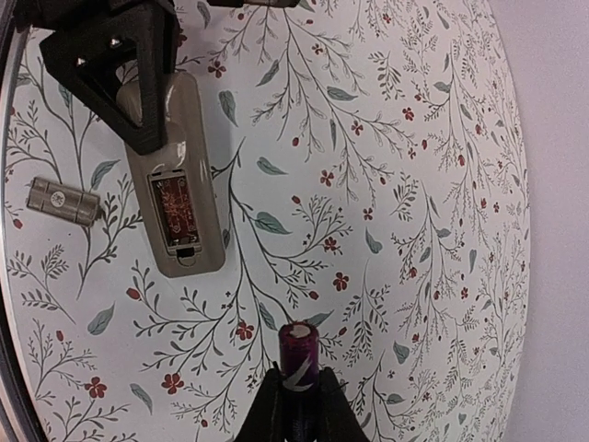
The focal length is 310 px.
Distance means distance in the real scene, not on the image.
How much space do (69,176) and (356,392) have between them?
0.323 meters

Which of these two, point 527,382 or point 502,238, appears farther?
point 527,382

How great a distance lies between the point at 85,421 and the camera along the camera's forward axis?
0.176 meters

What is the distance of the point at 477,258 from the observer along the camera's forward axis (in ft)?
1.223

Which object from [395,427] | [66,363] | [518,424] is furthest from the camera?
[518,424]

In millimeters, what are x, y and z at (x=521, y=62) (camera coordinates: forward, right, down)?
(439, 430, -299)

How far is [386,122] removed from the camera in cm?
30.6

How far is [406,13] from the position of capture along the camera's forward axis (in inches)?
13.16

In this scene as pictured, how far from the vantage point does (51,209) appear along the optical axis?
0.176 m

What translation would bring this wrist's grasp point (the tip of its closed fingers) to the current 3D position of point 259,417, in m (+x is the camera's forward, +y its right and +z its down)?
(-0.028, -0.010, -0.005)

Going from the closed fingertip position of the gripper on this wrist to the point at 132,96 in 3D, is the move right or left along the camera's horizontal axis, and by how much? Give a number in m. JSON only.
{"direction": "left", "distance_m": 0.086}

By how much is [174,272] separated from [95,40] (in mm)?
142

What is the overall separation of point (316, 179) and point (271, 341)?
0.468 ft

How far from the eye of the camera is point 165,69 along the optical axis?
0.503ft

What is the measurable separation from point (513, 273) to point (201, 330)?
1.552ft

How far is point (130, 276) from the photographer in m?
0.202

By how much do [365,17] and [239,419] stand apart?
0.432 metres

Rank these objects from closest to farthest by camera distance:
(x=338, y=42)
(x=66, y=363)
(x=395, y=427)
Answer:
(x=66, y=363) < (x=338, y=42) < (x=395, y=427)

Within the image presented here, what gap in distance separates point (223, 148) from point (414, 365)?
0.309 m

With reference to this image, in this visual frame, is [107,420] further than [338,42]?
No

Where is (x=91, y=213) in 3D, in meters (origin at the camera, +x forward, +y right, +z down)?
(0.189, -0.144, -0.004)

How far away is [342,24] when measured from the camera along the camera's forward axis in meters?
0.288

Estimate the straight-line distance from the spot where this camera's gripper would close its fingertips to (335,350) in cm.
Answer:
19.7

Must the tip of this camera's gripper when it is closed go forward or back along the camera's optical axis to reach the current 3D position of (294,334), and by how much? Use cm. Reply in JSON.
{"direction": "back", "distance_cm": 2.1}

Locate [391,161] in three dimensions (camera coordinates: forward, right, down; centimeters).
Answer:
(30.7, 9.7, -5.9)

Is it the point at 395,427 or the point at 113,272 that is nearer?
the point at 113,272

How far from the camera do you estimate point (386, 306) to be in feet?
0.986
